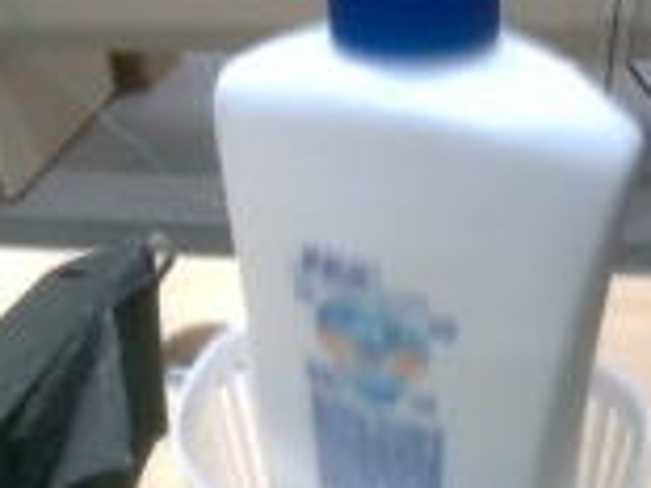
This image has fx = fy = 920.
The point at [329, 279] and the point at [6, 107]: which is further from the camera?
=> The point at [6, 107].
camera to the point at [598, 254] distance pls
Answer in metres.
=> 0.185 m.
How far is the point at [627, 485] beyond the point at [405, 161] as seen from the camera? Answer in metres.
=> 0.069 m.
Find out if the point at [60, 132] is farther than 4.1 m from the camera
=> Nope.
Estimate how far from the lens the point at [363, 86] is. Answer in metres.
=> 0.182 m.
